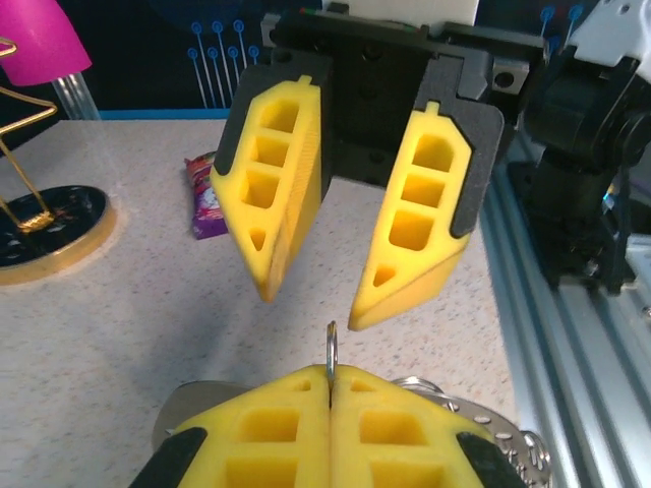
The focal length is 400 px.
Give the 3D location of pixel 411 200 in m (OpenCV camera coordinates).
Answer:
(0.025, -0.012, 0.116)

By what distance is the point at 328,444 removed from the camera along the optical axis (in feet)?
0.202

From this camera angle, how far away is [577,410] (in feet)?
0.834

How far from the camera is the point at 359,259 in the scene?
14.89 inches

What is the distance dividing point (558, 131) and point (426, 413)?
0.331 metres

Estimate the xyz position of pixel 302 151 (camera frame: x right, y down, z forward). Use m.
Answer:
(-0.007, -0.027, 0.116)

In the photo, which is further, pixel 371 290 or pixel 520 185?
pixel 520 185

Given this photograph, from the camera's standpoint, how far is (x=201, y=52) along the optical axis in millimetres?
670

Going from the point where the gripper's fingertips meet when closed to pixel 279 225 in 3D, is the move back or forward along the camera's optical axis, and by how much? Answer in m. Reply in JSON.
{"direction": "forward", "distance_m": 0.017}

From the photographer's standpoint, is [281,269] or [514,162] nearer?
[281,269]

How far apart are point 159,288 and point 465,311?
273 millimetres

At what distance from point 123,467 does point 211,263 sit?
0.187 m

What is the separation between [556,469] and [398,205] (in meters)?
0.222

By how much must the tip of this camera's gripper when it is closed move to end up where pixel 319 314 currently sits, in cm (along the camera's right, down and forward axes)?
(-0.6, 2.5, 23.7)

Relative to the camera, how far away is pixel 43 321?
0.345m

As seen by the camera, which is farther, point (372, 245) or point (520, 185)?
point (520, 185)

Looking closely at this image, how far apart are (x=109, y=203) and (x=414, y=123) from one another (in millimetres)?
435

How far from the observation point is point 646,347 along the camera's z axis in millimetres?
283

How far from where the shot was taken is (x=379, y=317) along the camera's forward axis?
11.0 centimetres

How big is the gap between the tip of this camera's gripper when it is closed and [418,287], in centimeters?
3.6

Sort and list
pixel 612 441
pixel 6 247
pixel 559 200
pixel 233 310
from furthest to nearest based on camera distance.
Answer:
pixel 6 247 → pixel 559 200 → pixel 233 310 → pixel 612 441

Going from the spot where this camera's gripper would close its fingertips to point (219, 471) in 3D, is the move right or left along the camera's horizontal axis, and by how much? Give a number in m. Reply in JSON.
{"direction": "left", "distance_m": 0.017}

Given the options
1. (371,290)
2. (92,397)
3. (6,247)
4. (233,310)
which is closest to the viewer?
(371,290)

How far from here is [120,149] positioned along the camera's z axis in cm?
60.5

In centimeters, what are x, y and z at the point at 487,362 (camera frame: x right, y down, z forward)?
(11.7, 8.6, 28.4)

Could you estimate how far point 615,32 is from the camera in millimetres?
290
